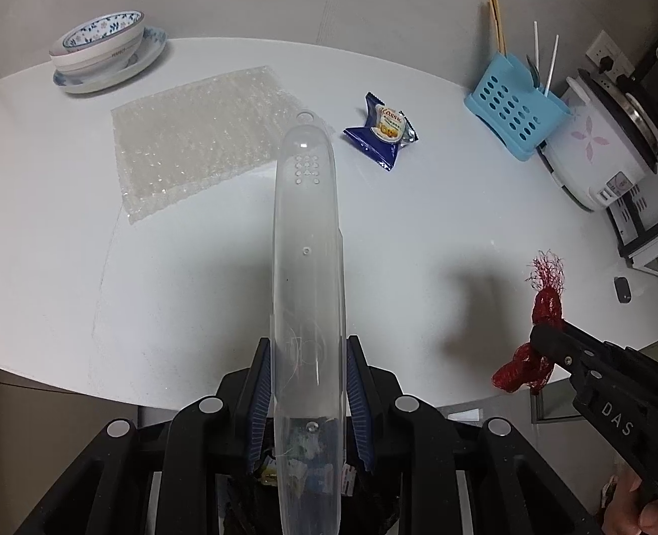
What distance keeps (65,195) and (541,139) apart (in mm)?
680

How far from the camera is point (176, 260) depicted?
0.240 metres

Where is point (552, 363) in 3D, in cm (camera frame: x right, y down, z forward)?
(14.9, 6.1, 15.8)

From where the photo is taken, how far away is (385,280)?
0.281m

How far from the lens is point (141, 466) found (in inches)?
2.15

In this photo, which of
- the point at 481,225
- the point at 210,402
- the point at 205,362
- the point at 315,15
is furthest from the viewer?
the point at 315,15

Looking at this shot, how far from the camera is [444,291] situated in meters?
0.293

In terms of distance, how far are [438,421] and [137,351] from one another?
224 mm

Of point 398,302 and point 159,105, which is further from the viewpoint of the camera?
point 159,105

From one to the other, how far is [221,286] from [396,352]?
6.22 inches

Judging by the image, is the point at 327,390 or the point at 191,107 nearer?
the point at 327,390

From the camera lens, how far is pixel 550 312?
165 mm

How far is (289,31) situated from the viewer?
0.411 metres

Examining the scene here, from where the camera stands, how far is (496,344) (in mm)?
285

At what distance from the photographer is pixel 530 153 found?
0.441m

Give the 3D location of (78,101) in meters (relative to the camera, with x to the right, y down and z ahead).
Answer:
(-0.355, -0.246, 0.286)

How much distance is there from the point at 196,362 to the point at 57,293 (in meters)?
0.152

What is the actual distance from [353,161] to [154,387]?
29.8cm

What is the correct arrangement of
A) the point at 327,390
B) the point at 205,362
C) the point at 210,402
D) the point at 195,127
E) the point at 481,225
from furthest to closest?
the point at 481,225
the point at 195,127
the point at 205,362
the point at 327,390
the point at 210,402

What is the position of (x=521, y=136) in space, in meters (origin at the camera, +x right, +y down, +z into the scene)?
(0.335, -0.225, 0.423)

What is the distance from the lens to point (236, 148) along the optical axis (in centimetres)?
30.2

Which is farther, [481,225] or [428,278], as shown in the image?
[481,225]

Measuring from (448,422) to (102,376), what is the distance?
0.804ft
